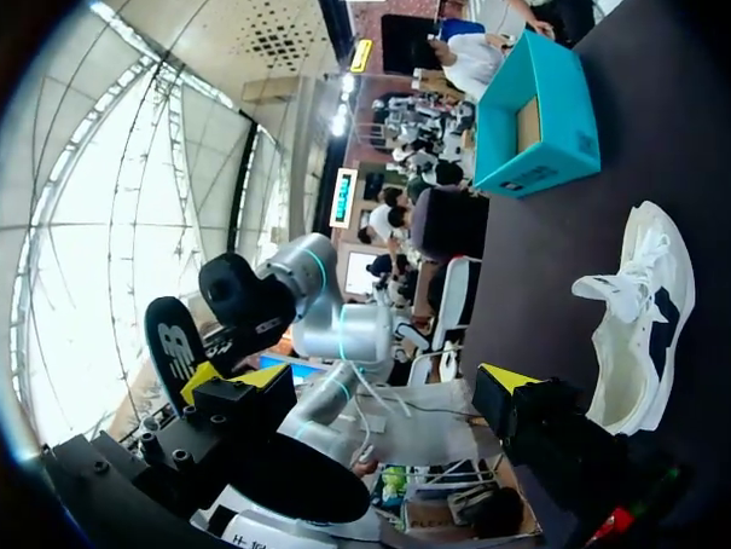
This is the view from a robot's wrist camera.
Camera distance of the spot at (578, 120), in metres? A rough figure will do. 0.26 m
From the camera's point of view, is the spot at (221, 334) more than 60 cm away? no
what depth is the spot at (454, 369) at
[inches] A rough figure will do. 77 in
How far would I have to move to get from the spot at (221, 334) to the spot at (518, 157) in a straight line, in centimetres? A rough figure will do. 52 cm
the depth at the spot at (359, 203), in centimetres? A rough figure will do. 661 cm
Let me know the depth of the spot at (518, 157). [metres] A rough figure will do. 0.36 m
